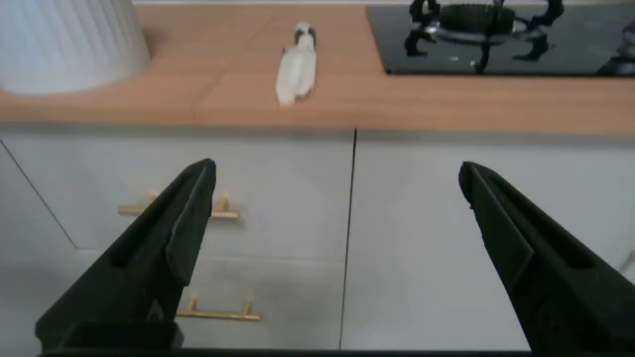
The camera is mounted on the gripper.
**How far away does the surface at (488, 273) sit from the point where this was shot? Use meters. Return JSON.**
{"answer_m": 0.492}

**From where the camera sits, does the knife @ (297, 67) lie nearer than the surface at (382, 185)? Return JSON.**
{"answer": true}

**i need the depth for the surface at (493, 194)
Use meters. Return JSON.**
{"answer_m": 0.109}

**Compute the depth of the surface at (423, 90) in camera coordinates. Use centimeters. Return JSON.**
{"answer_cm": 32.7}

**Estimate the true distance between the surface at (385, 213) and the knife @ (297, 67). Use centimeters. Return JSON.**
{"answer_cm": 20.7}

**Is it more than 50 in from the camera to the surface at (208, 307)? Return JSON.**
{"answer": false}

